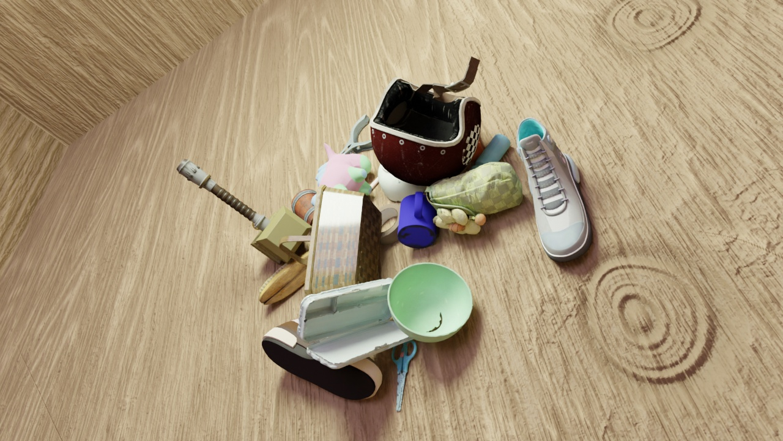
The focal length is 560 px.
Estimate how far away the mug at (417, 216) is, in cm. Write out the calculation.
Opposite edges: (417, 192), (417, 248)
Physical size parallel to the image plane ≈ 11.7 cm
Size in pixels = 248 − 192 = 56 px
Depth = focal length × physical size / size in pixels = 560 × 11.7 / 56 = 117.0 cm
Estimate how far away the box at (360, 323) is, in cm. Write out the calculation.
Opposite edges: (297, 335), (388, 306)
Physical size parallel to the image plane ≈ 17.2 cm
Size in pixels = √((388 − 297)² + (335 − 306)²) = 96 px
Depth = focal length × physical size / size in pixels = 560 × 17.2 / 96 = 100.3 cm
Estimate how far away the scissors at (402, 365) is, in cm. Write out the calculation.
Opposite edges: (415, 341), (396, 410)
Physical size parallel to the image plane ≈ 13.0 cm
Size in pixels = √((415 − 396)² + (410 − 341)²) = 72 px
Depth = focal length × physical size / size in pixels = 560 × 13.0 / 72 = 101.1 cm
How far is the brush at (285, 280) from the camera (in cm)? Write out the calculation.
Opposite edges: (262, 303), (303, 264)
Physical size parallel to the image plane ≈ 13.3 cm
Size in pixels = √((303 − 262)² + (303 − 264)²) = 57 px
Depth = focal length × physical size / size in pixels = 560 × 13.3 / 57 = 130.7 cm
